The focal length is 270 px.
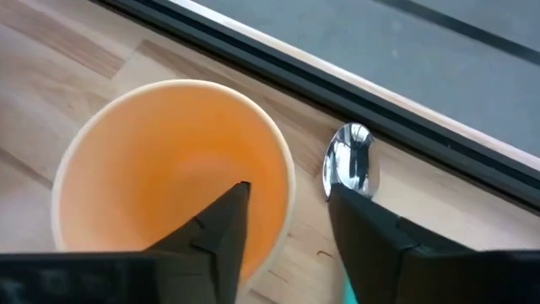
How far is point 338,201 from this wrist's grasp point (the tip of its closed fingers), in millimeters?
19

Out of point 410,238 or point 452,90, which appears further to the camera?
point 452,90

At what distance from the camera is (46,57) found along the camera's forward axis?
0.212 meters

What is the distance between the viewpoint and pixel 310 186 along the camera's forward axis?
0.187 m

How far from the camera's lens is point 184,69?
21.2 centimetres

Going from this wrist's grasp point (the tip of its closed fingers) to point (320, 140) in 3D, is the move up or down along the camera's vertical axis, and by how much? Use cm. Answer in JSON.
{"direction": "up", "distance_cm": 2.6}

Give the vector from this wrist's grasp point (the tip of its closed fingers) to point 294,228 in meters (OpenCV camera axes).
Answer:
(0.006, 0.032, 0.070)

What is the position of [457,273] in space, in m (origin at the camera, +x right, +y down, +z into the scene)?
(0.032, 0.021, 0.046)

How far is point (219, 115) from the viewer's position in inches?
5.00

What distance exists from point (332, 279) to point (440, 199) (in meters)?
0.092

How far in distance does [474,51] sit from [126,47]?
133.3 centimetres

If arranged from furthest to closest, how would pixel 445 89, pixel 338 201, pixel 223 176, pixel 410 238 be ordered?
pixel 445 89
pixel 223 176
pixel 338 201
pixel 410 238

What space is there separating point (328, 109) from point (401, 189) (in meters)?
0.075

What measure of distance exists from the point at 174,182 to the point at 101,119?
0.198ft

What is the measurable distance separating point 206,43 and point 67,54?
0.112 metres

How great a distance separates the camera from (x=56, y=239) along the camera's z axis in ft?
0.310

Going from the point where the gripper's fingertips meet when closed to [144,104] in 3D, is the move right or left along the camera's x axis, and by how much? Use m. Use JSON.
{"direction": "left", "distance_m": 0.063}

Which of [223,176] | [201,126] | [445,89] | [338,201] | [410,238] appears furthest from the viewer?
[445,89]

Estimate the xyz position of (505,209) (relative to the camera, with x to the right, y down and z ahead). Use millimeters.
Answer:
(161, 40, 184)

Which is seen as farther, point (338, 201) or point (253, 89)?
point (253, 89)

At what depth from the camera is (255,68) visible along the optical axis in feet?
0.664

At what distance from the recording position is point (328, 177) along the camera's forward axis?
179 millimetres

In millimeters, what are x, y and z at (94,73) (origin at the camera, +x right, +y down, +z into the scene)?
(-134, -59, 209)

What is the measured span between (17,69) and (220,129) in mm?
190

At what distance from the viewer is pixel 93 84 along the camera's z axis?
0.677 ft

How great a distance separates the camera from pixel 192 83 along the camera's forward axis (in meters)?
0.114
